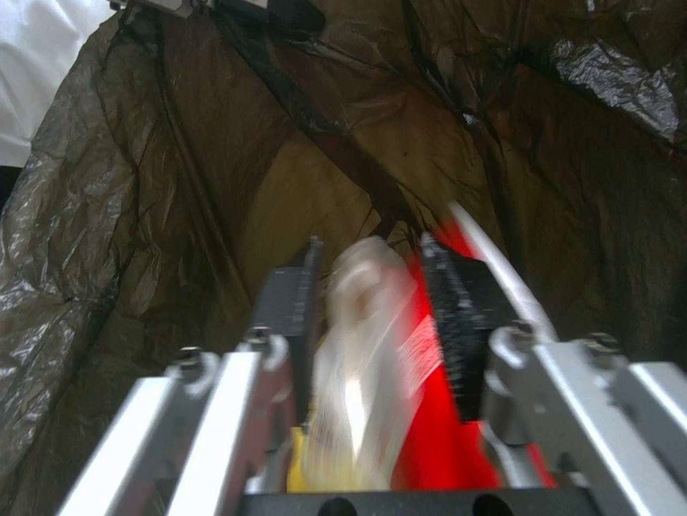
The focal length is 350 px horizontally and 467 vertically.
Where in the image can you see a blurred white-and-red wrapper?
[372, 336]

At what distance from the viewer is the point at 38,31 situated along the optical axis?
0.38m

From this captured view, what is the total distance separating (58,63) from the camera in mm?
395

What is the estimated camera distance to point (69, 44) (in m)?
0.39
